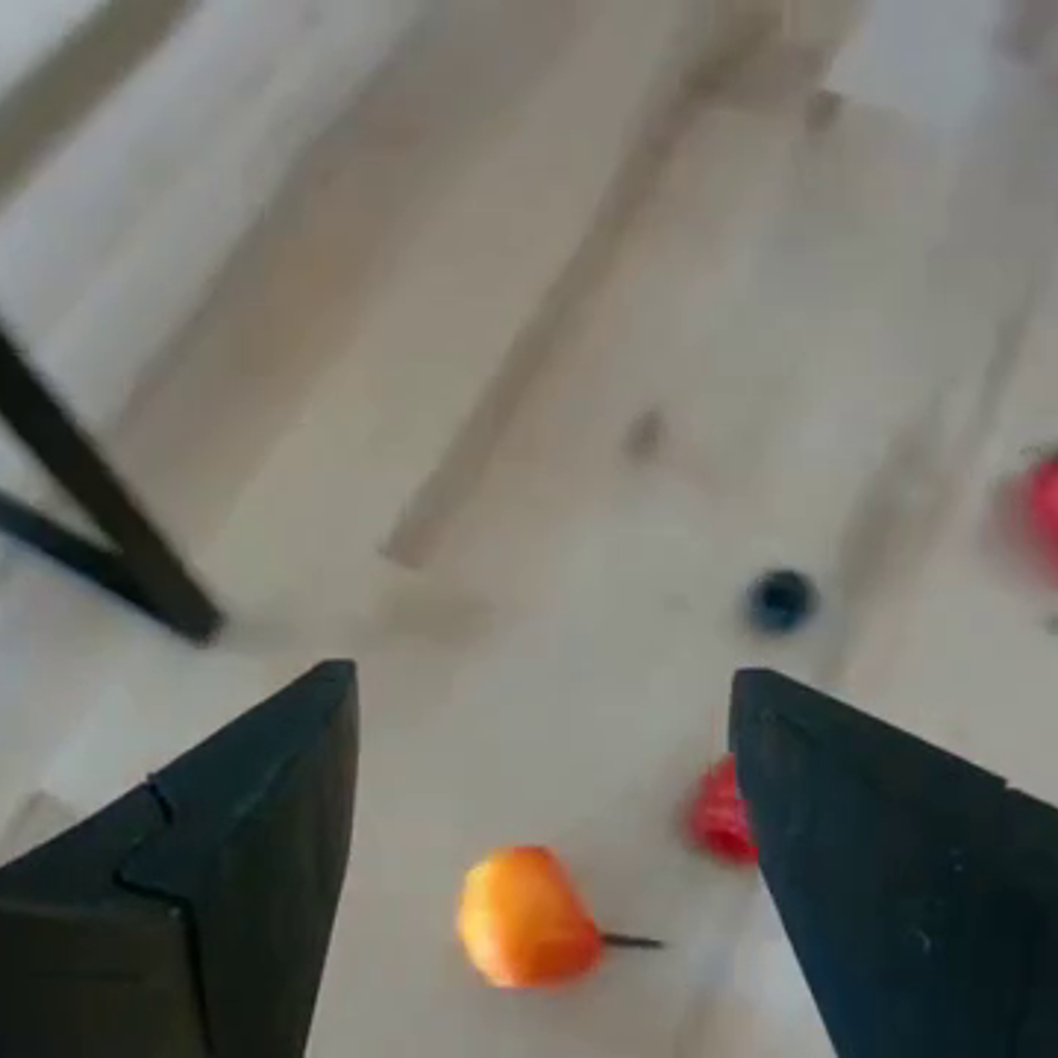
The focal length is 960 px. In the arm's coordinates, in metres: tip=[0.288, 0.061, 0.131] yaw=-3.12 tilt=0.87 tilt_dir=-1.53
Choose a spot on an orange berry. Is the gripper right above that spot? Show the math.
Orange berry: pixel (527, 915)
Spot straight below the gripper: (519, 880)
Gap right in the picture ≈ 0.001 m
Gap up in the picture ≈ -0.007 m
Picture right, in the arm's axes = (cos(yaw), sin(yaw)) = (cos(-3.12), sin(-3.12)) = (-1.000, -0.022)
Picture up, in the arm's axes = (-sin(yaw), cos(yaw)) = (0.022, -1.000)
Move = gap right * picture right + gap up * picture up = 0.001 * (-1.000, -0.022) + (-0.007) * (0.022, -1.000) = (-0.001, 0.007) m
Target = tip + move = (0.288, 0.061) + (-0.001, 0.007) = (0.287, 0.068) m
Length of the move = sqrt((-0.001)^2 + 0.007^2) = 0.007 m
Lined up (within 0.02 m)? 0.007 < 0.02, so yes
